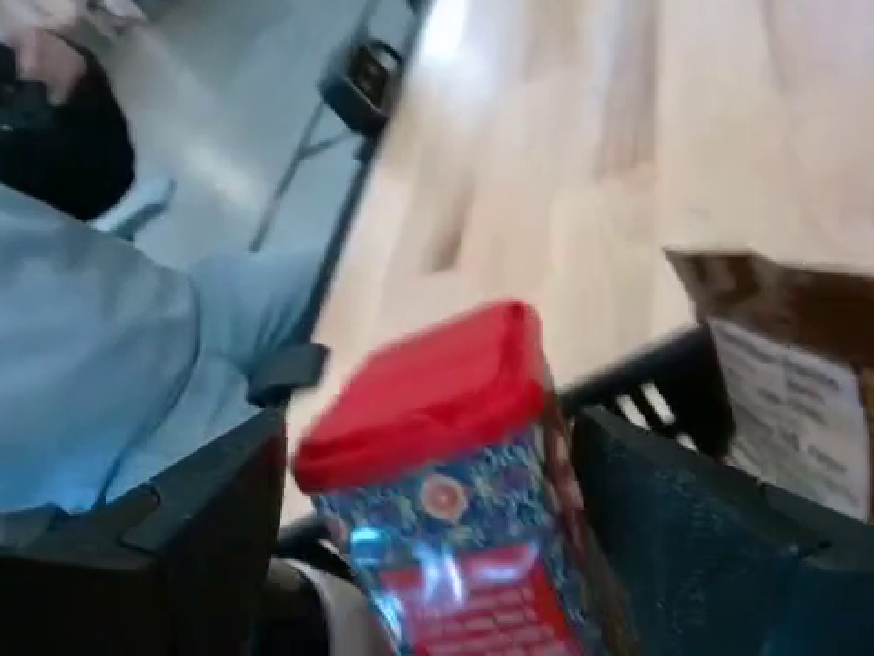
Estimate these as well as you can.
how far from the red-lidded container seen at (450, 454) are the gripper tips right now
1.5 centimetres
